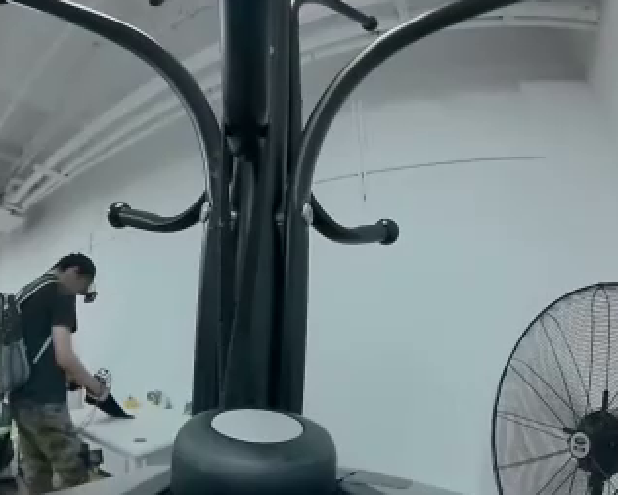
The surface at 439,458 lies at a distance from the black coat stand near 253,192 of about one hundred forty-three centimetres.
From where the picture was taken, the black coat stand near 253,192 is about fifteen centimetres away.
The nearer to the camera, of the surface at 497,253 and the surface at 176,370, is the surface at 497,253.
